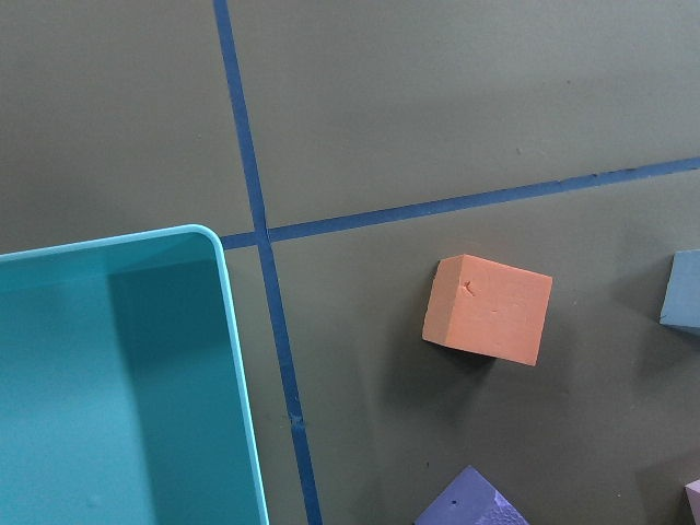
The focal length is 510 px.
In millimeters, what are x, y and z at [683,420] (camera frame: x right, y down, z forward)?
(267, 125, 407)

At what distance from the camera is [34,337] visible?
1.130 feet

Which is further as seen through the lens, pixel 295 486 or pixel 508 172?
pixel 508 172

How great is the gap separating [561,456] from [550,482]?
22mm

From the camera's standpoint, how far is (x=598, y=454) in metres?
0.396

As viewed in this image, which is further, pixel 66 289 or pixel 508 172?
pixel 508 172

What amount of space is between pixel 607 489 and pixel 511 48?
35.5 centimetres

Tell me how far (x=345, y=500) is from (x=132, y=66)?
13.67 inches

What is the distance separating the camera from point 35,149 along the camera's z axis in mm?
351

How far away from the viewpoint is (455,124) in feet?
1.292

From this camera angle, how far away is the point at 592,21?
1.360 ft

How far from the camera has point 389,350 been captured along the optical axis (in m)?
0.378

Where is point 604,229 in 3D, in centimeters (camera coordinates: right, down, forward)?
(20.3, -2.9, 40.6)

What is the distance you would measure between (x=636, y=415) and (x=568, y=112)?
0.810 feet

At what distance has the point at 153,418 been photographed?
352 millimetres

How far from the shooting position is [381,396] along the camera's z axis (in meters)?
0.375

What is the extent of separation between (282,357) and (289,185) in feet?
0.411

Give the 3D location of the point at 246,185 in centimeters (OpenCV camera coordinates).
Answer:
(-7.5, -5.8, 37.0)

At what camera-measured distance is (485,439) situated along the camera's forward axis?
38.4cm

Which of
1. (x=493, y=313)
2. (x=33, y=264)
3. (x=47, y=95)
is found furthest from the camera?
(x=47, y=95)

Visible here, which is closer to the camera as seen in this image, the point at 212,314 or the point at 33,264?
the point at 33,264

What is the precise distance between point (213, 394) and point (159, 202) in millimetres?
141

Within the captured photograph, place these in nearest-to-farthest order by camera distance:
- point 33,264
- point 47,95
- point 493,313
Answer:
point 33,264 → point 493,313 → point 47,95
